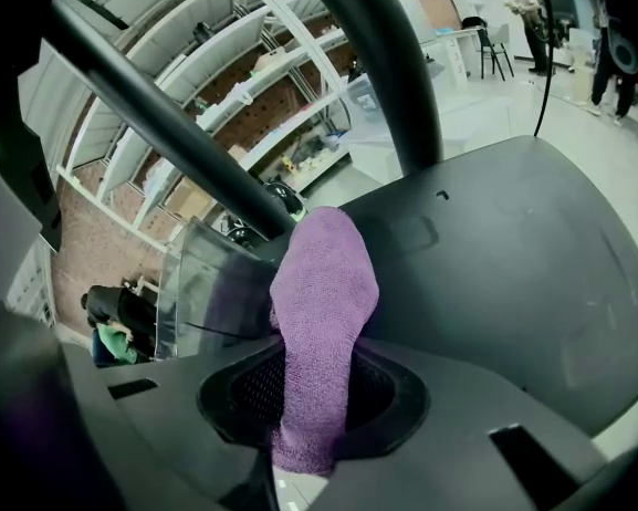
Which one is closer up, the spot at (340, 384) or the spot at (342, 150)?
spot at (340, 384)
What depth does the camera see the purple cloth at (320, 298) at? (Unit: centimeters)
8.3
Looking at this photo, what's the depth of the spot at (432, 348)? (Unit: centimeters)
7.7
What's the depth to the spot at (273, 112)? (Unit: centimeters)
139.8
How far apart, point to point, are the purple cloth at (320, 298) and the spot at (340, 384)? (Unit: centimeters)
4.5
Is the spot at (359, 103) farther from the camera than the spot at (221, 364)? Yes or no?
Yes
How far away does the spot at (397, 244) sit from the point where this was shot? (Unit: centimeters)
11.8
